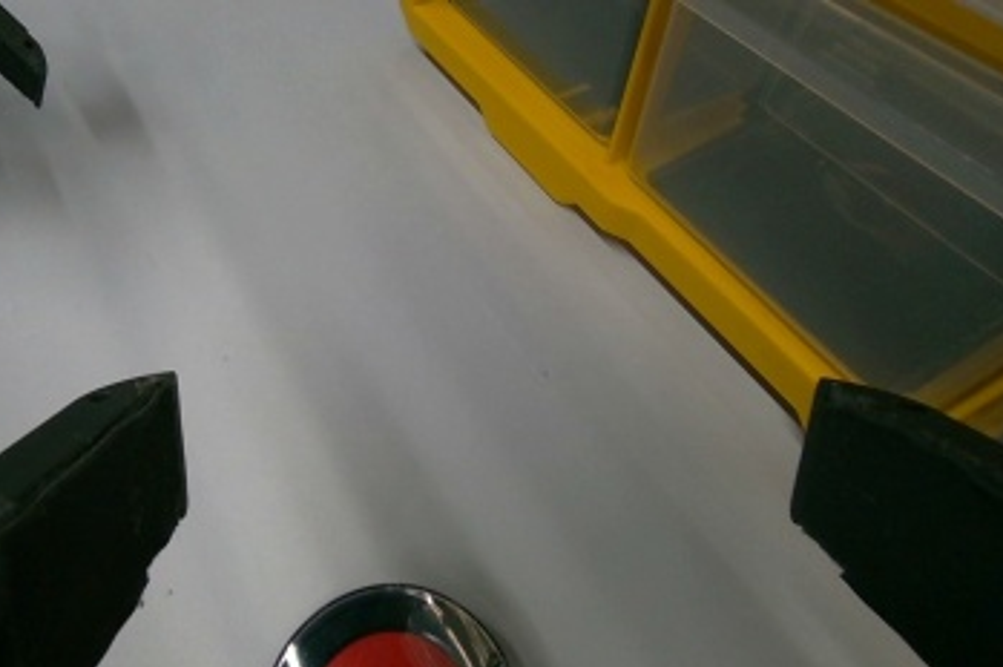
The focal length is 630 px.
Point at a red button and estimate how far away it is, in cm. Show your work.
Pixel: (398, 662)
Edge pixels: (329, 661), (452, 661)
Apparent size = 452 - 329 = 123 px
Real size ~ 3.0 cm
Depth = focal length * real size / apparent size = 630 * 3.0 / 123 = 15.4 cm
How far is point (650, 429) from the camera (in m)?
0.188
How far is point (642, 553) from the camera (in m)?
0.170
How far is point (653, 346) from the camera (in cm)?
20.4
